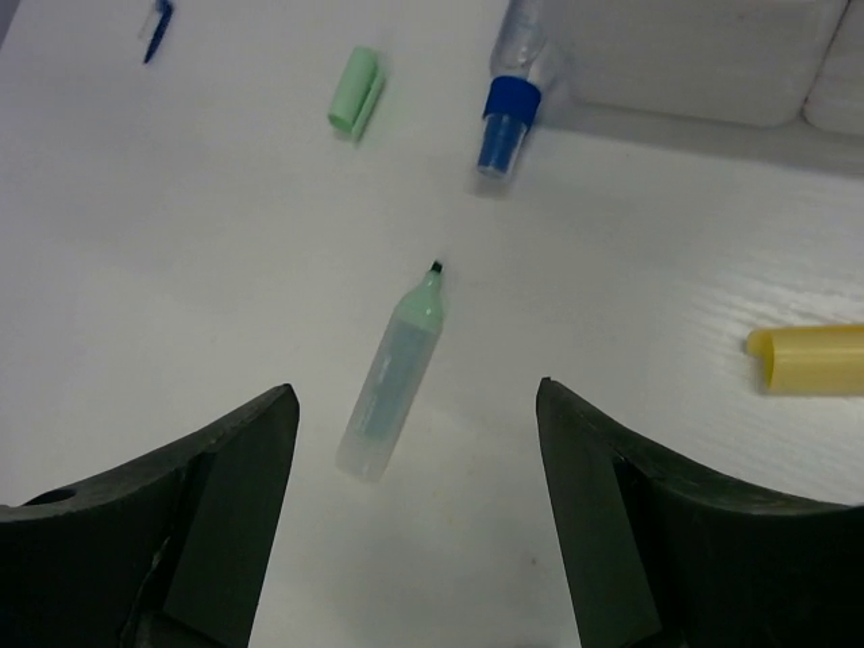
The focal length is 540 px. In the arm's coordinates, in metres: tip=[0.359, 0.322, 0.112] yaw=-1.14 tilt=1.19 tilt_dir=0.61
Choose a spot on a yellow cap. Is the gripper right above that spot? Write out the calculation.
Yellow cap: pixel (814, 358)
Going straight down, the gripper lands at: (505, 423)
Offset right in the image: about 0.109 m
Offset up in the image: about 0.014 m
Image right, in the arm's axes = (cos(yaw), sin(yaw)) = (cos(-1.14), sin(-1.14)) = (0.418, -0.909)
Image up, in the arm's axes = (-sin(yaw), cos(yaw)) = (0.909, 0.418)
Move = offset right * image right + offset up * image up = 0.109 * (0.418, -0.909) + 0.014 * (0.909, 0.418) = (0.058, -0.093) m
New position = tip + move = (0.359, 0.322) + (0.058, -0.093) = (0.417, 0.229) m
Length of the move = sqrt(0.058^2 + (-0.093)^2) = 0.110 m
Lined up (within 0.02 m)? 0.110 >= 0.02, so no
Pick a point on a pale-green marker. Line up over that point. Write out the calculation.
Pale-green marker: pixel (407, 347)
Going straight down, the gripper lands at: (505, 423)
Offset right in the image: about -0.040 m
Offset up in the image: about 0.035 m
Image right, in the arm's axes = (cos(yaw), sin(yaw)) = (cos(-1.14), sin(-1.14)) = (0.418, -0.909)
Image up, in the arm's axes = (-sin(yaw), cos(yaw)) = (0.909, 0.418)
Move = offset right * image right + offset up * image up = -0.040 * (0.418, -0.909) + 0.035 * (0.909, 0.418) = (0.015, 0.051) m
New position = tip + move = (0.359, 0.322) + (0.015, 0.051) = (0.374, 0.373) m
Length of the move = sqrt(0.015^2 + 0.051^2) = 0.053 m
Already lined up (within 0.02 m)? 0.053 >= 0.02, so no
